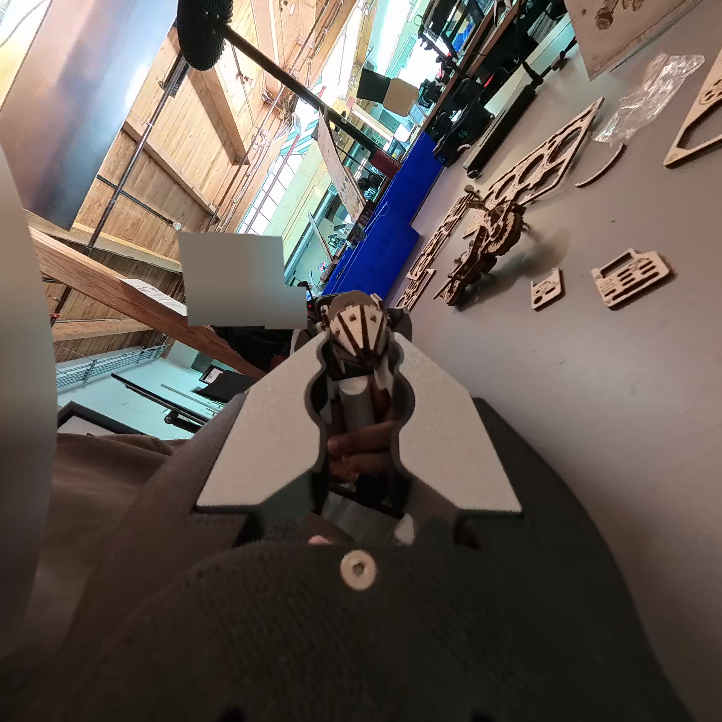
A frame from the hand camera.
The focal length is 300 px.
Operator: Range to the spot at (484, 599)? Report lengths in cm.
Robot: 4.7 cm
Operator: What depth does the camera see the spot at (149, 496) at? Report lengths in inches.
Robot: 2.6 in
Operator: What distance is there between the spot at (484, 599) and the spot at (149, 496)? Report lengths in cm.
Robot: 6.7 cm
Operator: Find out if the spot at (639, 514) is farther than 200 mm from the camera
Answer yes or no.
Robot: no
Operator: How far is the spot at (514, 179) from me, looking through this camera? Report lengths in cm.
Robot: 38.0 cm
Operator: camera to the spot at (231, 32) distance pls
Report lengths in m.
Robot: 1.444 m
